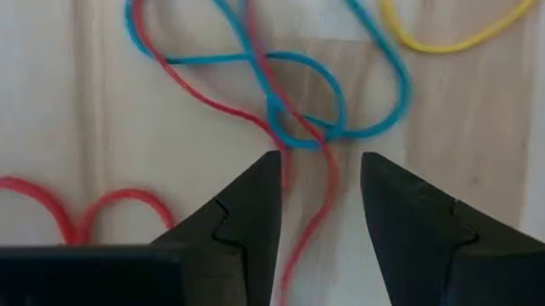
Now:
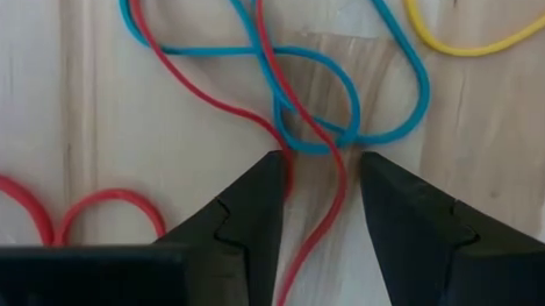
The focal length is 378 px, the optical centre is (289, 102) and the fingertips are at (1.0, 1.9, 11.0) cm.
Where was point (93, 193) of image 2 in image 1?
[108, 193]
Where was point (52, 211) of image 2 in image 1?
[72, 211]
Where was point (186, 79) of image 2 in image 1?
[188, 85]
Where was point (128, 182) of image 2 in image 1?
[139, 182]
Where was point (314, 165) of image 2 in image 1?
[307, 160]
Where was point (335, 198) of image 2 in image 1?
[327, 188]
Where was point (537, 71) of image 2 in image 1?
[508, 64]
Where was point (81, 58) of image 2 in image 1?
[93, 72]
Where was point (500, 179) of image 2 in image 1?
[481, 166]
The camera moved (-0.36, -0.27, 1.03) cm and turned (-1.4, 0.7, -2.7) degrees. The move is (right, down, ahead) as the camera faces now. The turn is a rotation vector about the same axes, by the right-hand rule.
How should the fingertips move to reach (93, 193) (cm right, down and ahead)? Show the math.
Match in image 1: (108, 193)
Lens distortion: small
With the camera's turn undone = (108, 193) rotated by (1.4, -0.7, 2.7) degrees = (99, 175)
Parallax in y = 175 - 193 = -18 px
Pixels from centre = 175 - 102 = 73 px
Depth = (focal length * move down - pixels from centre * move ahead) / parallax = (378 * (-0.27) - 73 * 1.03) / (-18) = (-102.06 - 75.19) / (-18) = -177.25 / (-18) = 9.8 cm
Right of the camera = (x - centre x) * depth / focal length = (93 - 289) * 9.8 / 378 = -5.1 cm
Down from the camera = (y - centre y) * depth / focal length = (193 - 102) * 9.8 / 378 = 2.4 cm
Offset = (right, down, depth) - fingertips = (-5.1, 2.4, 9.8) - (1.0, 1.9, 11.0) = (-6.1, 0.5, -1.2) cm
Between the fingers? no
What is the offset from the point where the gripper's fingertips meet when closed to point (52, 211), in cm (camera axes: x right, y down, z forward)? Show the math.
Match in image 1: (72, 211)
Lens distortion: small
With the camera's turn undone = (72, 211) rotated by (1.4, -0.7, 2.7) degrees = (63, 191)
Parallax in y = 191 - 211 = -20 px
Pixels from centre = 191 - 102 = 89 px
Depth = (focal length * move down - pixels from centre * move ahead) / parallax = (378 * (-0.27) - 89 * 1.03) / (-20) = (-102.06 - 91.67) / (-20) = -193.73 / (-20) = 9.7 cm
Right of the camera = (x - centre x) * depth / focal length = (52 - 289) * 9.7 / 378 = -6.1 cm
Down from the camera = (y - centre y) * depth / focal length = (211 - 102) * 9.7 / 378 = 2.8 cm
Offset = (right, down, depth) - fingertips = (-6.1, 2.8, 9.7) - (1.0, 1.9, 11.0) = (-7.1, 0.9, -1.3) cm
Between the fingers? no
